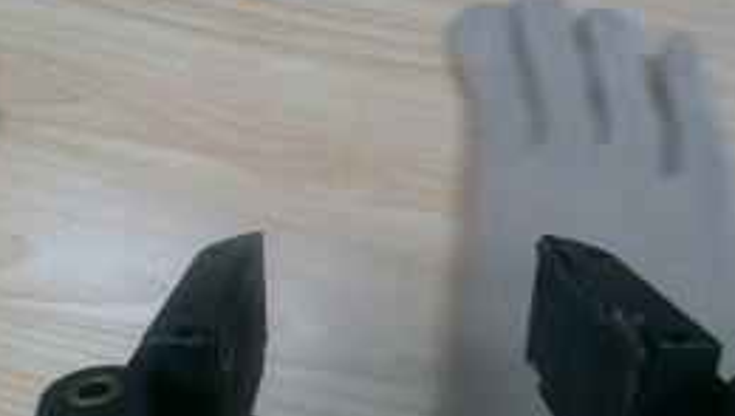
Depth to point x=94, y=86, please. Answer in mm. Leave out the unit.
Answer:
233
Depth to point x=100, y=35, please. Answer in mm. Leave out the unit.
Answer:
249
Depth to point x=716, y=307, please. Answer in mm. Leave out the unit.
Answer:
172
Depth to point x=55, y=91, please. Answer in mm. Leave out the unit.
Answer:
231
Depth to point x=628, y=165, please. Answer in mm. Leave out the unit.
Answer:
190
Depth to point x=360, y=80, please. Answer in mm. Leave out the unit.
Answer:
237
